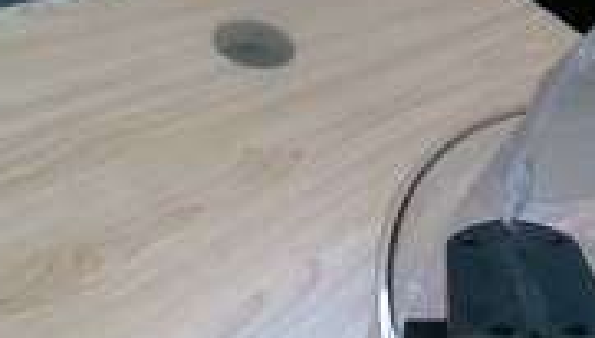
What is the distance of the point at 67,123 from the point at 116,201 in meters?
0.059

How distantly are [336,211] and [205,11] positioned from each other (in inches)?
7.12

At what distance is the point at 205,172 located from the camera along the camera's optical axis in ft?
1.228

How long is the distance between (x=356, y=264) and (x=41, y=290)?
0.135m

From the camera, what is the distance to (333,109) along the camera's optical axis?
0.430 meters

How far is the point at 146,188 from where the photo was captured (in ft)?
1.182

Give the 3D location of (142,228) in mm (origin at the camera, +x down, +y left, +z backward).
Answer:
(28, 68, -342)

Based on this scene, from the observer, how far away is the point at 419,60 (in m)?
0.487

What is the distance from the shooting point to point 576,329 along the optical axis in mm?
78

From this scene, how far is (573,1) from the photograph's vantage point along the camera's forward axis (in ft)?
3.308

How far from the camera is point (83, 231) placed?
0.336 meters

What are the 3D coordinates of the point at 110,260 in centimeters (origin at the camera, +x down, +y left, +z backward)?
(4.1, 7.9, -32.5)

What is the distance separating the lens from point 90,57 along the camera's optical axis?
1.399 ft

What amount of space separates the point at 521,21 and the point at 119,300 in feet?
1.284

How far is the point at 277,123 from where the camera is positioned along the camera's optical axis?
16.25 inches

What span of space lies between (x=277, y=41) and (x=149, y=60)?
83mm

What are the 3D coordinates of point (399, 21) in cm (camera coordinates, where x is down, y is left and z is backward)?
(-10.5, -7.4, -51.9)
